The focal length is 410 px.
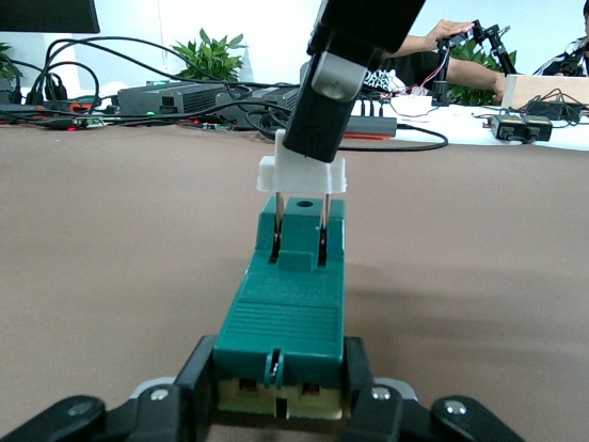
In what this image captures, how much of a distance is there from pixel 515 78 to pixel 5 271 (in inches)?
48.37

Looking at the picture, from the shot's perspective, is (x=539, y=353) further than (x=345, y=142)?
No

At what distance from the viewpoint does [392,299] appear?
21.8 cm

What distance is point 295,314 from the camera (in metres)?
0.154

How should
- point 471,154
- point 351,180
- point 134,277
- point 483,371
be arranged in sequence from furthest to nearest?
1. point 471,154
2. point 351,180
3. point 134,277
4. point 483,371

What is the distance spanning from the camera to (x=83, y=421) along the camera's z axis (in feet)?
0.349

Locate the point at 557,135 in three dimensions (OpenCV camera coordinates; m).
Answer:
(0.504, -0.165, 0.761)

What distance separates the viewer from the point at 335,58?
0.154m

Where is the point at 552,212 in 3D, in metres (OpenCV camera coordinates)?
(0.221, -0.007, 0.342)

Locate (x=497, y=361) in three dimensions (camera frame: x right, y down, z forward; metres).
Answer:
(0.088, 0.061, 0.173)

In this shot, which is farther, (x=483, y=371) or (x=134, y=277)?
(x=134, y=277)

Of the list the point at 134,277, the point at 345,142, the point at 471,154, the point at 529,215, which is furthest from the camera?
the point at 345,142

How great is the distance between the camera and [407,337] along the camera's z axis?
0.188 meters

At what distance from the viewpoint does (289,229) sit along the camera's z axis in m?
0.195

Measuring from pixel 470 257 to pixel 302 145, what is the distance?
154 mm

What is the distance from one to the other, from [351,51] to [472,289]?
14.8 cm

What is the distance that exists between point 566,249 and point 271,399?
0.240 meters

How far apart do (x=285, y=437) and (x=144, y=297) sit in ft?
0.379

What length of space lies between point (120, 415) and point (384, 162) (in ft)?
1.397

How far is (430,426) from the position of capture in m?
0.107

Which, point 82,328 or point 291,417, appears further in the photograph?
point 82,328

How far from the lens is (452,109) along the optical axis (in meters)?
1.113

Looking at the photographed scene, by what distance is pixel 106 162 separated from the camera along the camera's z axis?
47.6cm
